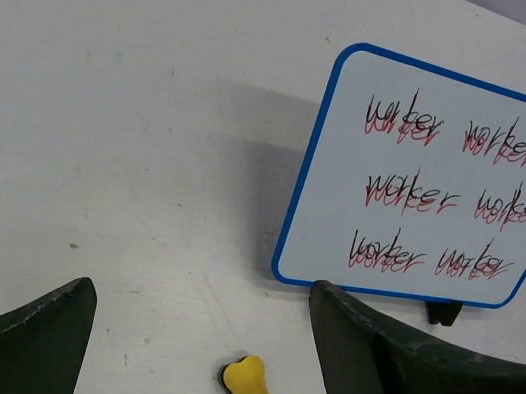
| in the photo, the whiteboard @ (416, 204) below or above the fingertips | above |
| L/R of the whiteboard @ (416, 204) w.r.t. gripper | right |
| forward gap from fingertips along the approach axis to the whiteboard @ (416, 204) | 17.7 centimetres |
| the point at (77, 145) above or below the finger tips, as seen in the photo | above |
